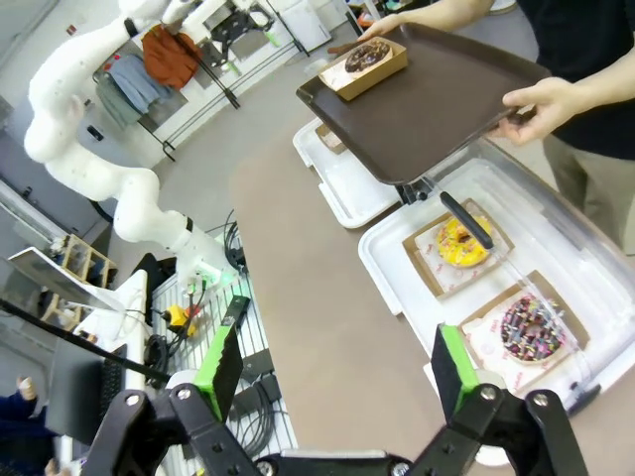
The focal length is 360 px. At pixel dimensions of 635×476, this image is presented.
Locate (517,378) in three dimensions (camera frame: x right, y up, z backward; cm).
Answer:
(26.5, -17.5, -40.4)

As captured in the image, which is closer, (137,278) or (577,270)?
(577,270)

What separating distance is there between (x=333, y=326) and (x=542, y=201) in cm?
41.4

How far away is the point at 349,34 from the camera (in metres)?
3.940

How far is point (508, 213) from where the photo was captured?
535 mm

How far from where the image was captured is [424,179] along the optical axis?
62.3 cm

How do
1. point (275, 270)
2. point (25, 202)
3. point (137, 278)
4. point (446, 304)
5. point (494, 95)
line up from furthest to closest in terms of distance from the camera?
1. point (25, 202)
2. point (137, 278)
3. point (275, 270)
4. point (446, 304)
5. point (494, 95)

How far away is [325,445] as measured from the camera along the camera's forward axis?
1.642 feet

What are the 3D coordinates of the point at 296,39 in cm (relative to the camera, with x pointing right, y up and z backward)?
(-27.6, 261.7, -402.6)

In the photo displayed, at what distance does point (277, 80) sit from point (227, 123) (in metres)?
0.778

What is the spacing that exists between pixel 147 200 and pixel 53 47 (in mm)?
4029

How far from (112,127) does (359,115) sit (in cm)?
425.4

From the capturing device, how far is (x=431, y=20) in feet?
1.861

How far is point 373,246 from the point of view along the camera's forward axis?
646mm

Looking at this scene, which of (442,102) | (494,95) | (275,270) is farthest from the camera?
(275,270)

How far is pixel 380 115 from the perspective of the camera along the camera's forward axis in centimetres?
51.8

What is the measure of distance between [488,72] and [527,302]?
0.335 metres

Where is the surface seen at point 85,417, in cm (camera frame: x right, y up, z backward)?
(-70.5, -52.2, -84.0)

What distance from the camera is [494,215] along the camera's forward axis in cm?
54.4

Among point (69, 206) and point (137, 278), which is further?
point (69, 206)

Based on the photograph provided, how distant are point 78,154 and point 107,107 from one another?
3.589 metres

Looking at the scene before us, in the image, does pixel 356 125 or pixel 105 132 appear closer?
pixel 356 125

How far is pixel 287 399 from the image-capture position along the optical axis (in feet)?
1.913
